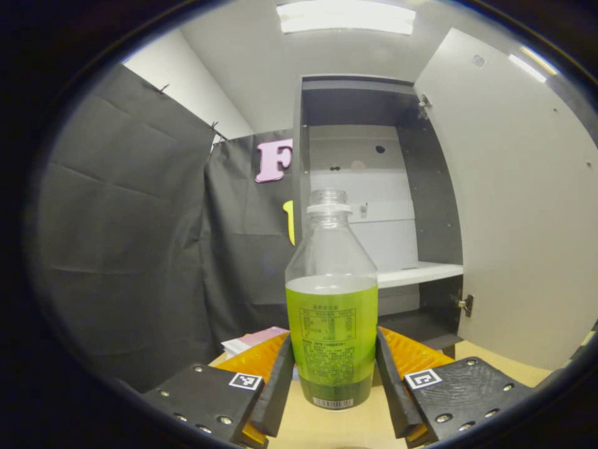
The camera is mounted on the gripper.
(1) Please determine how far apart point (476, 127) and point (471, 120) are.
A) 4.9 cm
B) 2.4 cm
Solution: B)
(2) Could you estimate how far the bottle near (332, 299) is from the camera?
A) 10.2 cm
B) 5.1 cm
C) 1.3 cm
D) 2.6 cm
Solution: A)
(3) I'm trying to figure out if point (364, 239) or point (471, 120) is closer to the camera. Which?
A) point (364, 239)
B) point (471, 120)
Solution: B)
(4) Quick one: depth of point (293, 247)?
A) 102.7 cm
B) 210.0 cm
Solution: A)
(5) Give the depth of point (370, 152) relative to the camera.
A) 140.5 cm
B) 563.3 cm
C) 281.3 cm
D) 70.1 cm
Solution: D)
(6) Is point (476, 127) farther from the camera than point (458, 199)?
A) No
B) Yes
Solution: A)
(7) What's the range from the camera to point (304, 170)?
A) 45.5 cm
B) 30.3 cm
Solution: A)
